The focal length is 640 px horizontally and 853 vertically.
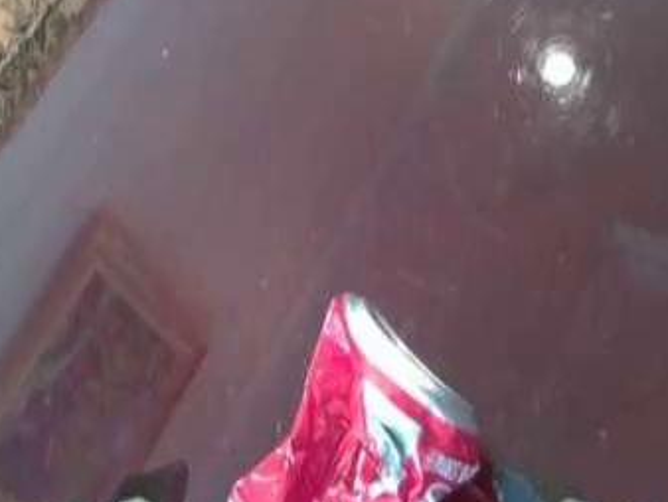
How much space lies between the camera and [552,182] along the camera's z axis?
28.6 cm

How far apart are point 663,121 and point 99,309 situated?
31.2 cm

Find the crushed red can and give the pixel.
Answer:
[352,455]

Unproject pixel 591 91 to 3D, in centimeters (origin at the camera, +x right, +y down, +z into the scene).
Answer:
(11.7, -5.4, 29.7)

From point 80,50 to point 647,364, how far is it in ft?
1.64

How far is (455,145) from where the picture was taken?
32.0 cm

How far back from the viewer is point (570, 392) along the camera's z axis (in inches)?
9.54

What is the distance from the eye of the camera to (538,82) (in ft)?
1.03

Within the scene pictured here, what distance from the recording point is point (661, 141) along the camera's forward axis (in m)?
0.27

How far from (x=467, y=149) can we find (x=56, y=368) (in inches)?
10.24

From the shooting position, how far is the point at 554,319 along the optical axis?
258mm

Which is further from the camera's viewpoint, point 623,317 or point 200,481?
point 200,481

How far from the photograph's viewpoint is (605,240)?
26.3cm

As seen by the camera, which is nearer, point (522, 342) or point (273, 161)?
point (522, 342)

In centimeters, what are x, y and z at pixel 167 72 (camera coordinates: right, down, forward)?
(-12.5, -10.0, 47.6)

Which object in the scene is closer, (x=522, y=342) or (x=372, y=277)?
(x=522, y=342)

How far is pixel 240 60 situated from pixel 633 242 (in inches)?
10.75

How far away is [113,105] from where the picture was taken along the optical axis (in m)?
0.49
